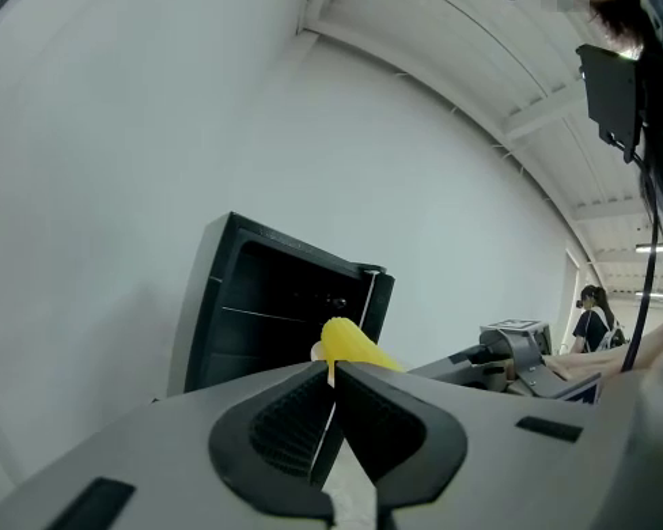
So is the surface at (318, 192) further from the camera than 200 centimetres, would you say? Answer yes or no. No.
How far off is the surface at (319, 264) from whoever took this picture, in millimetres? 429
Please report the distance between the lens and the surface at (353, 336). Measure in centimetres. 24.5
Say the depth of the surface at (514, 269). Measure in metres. 1.584
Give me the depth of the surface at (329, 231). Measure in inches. 44.5
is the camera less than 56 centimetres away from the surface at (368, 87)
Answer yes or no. No.
